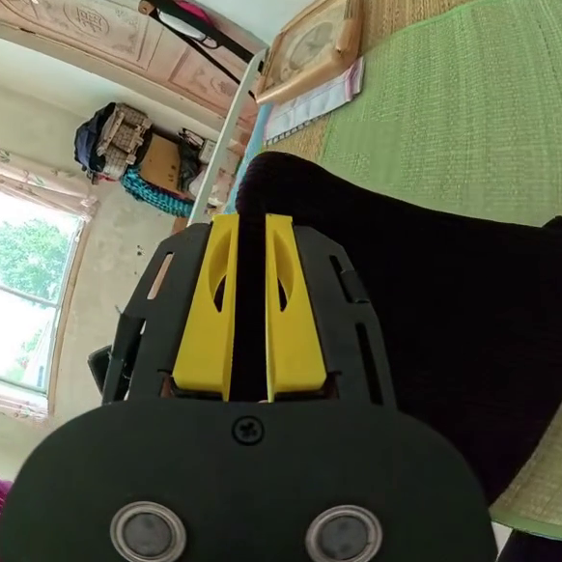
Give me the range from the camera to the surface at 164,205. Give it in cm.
approx. 241.3 centimeters
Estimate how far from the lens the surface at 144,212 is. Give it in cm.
approx. 270.1 centimeters
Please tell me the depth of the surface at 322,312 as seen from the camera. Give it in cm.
approx. 8.1 centimeters
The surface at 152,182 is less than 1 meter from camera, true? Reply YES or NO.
NO
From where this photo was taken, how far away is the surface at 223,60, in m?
approx. 1.000 meters
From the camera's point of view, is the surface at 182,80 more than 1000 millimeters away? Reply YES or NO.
YES
